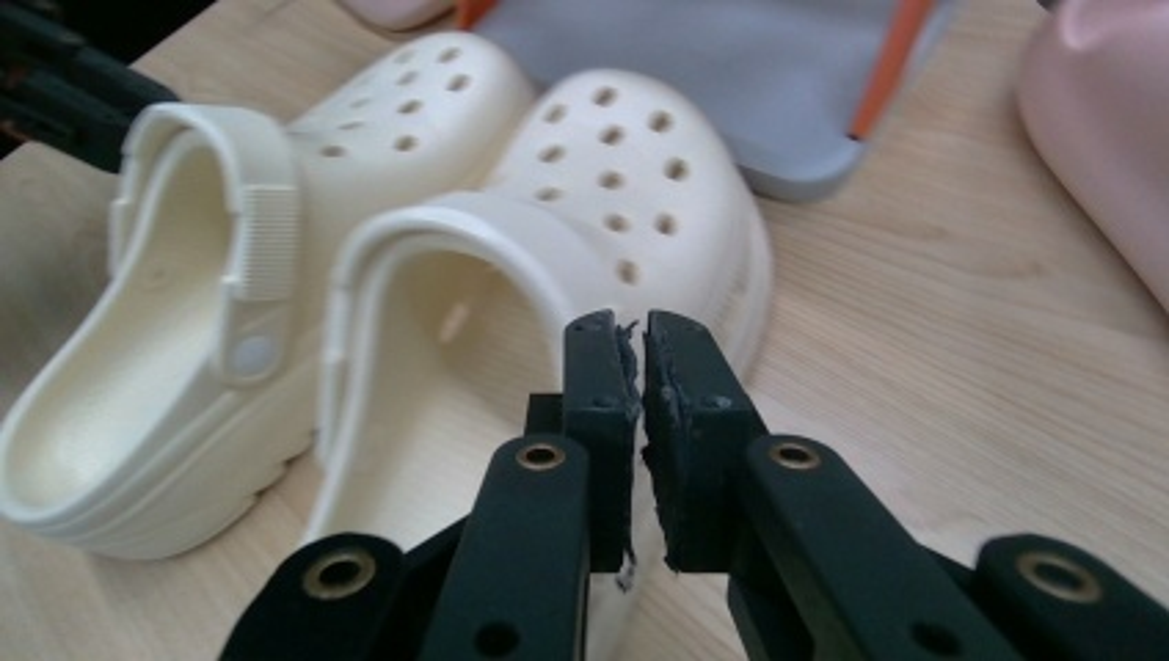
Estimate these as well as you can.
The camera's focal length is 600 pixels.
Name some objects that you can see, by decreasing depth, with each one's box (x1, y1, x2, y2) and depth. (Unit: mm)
1. gray plastic tray: [474, 0, 957, 201]; 276 mm
2. pink shoe: [1017, 0, 1169, 308]; 204 mm
3. white clog shoe: [0, 33, 535, 559]; 199 mm

